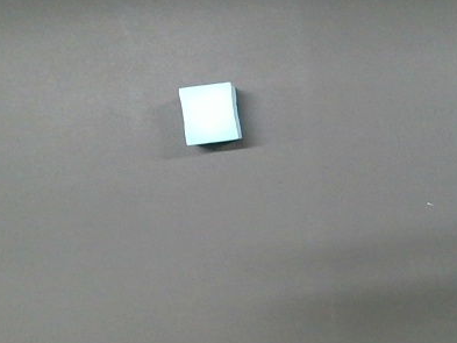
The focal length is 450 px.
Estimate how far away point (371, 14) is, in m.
0.53
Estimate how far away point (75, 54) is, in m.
0.54
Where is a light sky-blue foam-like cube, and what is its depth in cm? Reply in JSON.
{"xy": [208, 105], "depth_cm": 50.6}
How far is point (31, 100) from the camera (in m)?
0.54
